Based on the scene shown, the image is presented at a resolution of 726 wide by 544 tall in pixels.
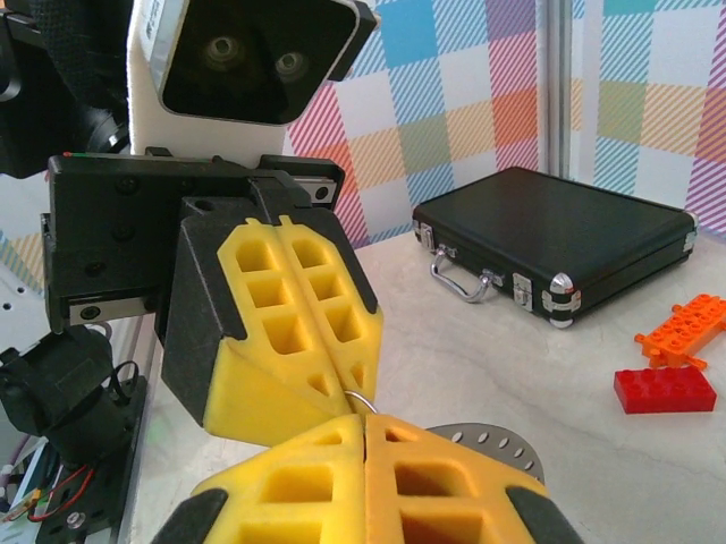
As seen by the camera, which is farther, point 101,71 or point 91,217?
point 101,71

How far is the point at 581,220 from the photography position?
52.8cm

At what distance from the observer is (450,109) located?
74.3 centimetres

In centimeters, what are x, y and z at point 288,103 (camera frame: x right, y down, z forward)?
(-1.9, -4.8, 12.5)

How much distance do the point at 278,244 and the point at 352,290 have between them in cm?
2.5

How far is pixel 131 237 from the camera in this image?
0.422 feet

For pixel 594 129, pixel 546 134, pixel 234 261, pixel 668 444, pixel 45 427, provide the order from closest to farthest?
1. pixel 234 261
2. pixel 668 444
3. pixel 45 427
4. pixel 594 129
5. pixel 546 134

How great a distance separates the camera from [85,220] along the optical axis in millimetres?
118

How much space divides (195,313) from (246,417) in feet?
0.097

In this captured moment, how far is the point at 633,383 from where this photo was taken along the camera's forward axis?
14.57 inches

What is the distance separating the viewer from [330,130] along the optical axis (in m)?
0.701

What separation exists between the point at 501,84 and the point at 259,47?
748 millimetres

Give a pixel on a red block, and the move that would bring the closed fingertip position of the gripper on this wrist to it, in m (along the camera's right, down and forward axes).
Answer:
(664, 388), offset (0.248, 0.058, 0.267)

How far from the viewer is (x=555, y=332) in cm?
47.1

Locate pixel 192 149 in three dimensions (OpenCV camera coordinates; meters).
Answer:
(-0.053, -0.040, 0.143)

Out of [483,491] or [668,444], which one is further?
[668,444]

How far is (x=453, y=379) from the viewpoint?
44.6 cm

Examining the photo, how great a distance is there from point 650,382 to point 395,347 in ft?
0.802
